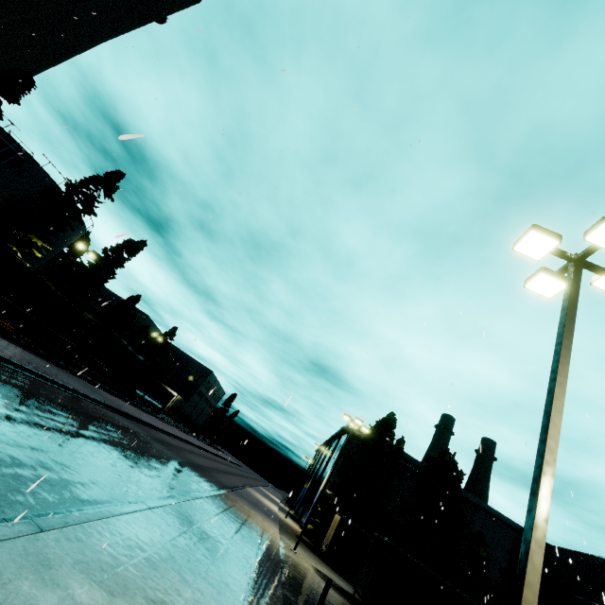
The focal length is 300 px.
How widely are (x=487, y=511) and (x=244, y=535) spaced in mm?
43926

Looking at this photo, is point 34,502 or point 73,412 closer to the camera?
point 34,502

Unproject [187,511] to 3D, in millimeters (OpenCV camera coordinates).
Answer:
(-4538, 8274, 11953)

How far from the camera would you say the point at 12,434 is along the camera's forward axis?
8.61 m

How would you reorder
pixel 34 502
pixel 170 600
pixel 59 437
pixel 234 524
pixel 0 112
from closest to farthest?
pixel 170 600, pixel 34 502, pixel 59 437, pixel 234 524, pixel 0 112

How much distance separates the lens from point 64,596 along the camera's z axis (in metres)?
4.21

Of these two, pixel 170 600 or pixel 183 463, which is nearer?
pixel 170 600

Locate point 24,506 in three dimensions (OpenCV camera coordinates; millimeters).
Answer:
(-5511, 4033, 5988)

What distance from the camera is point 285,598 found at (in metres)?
11.1

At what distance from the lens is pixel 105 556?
570cm

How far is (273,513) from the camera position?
108 feet

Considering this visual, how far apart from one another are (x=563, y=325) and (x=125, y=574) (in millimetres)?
9472

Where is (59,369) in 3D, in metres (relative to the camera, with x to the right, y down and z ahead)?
(-19.82, 5.43, 24.62)

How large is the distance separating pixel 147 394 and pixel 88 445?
3204 cm

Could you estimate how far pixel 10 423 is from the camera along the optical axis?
9.18 meters

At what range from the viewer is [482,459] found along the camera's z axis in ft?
171

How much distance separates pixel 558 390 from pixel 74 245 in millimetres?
71659

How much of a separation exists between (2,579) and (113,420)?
2112cm

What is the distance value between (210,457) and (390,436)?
108 ft

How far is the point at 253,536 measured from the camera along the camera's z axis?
52.2 ft

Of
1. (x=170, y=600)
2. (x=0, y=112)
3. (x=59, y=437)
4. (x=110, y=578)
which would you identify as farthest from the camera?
(x=0, y=112)

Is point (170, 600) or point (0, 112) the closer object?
point (170, 600)

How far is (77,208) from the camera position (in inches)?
1260
